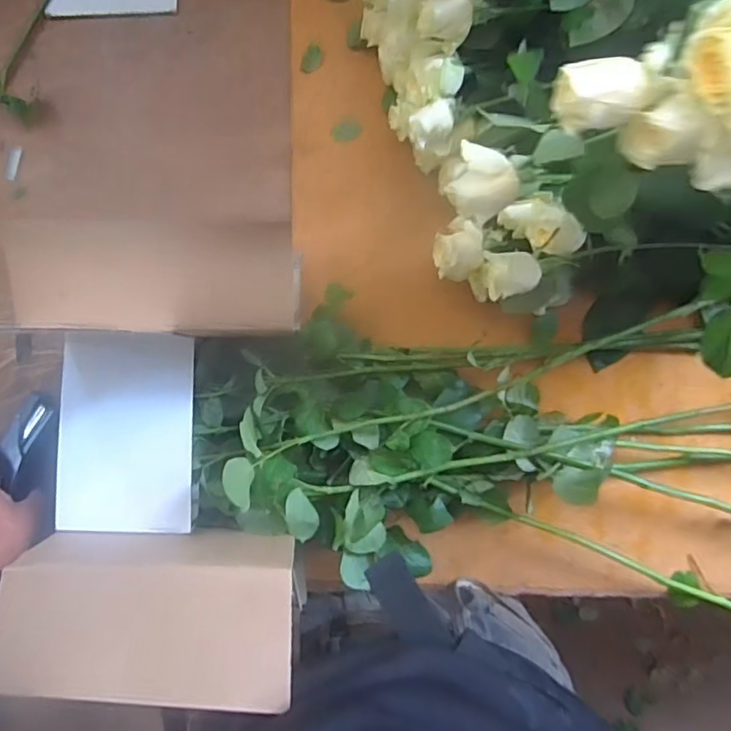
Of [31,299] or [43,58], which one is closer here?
[31,299]

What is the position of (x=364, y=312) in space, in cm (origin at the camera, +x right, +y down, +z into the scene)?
(-0.7, -6.1, 61.5)

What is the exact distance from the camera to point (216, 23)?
0.552m

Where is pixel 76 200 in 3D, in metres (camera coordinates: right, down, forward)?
(-0.320, -0.180, 0.541)

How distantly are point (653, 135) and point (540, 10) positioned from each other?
0.729ft

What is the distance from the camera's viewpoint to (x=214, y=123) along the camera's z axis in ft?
1.826

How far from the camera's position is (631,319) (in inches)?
24.62

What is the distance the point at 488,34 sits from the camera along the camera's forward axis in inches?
19.13

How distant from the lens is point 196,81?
1.811ft

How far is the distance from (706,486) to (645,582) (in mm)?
110

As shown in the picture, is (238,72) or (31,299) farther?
(238,72)

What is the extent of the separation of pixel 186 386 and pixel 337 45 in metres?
0.401

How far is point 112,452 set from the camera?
47.6 centimetres

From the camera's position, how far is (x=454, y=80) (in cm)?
50.2

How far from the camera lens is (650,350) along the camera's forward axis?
624 millimetres

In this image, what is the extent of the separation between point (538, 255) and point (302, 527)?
314 mm

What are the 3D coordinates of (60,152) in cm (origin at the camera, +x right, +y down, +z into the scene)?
(-34.4, -23.8, 54.0)

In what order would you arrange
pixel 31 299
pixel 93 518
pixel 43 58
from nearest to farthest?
pixel 31 299
pixel 93 518
pixel 43 58

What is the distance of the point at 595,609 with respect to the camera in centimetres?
139.8

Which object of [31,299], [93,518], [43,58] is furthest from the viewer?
[43,58]

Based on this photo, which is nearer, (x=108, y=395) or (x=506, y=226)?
(x=108, y=395)

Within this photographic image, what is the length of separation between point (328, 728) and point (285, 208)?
43.8cm

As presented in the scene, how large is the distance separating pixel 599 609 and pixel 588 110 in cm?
130.3
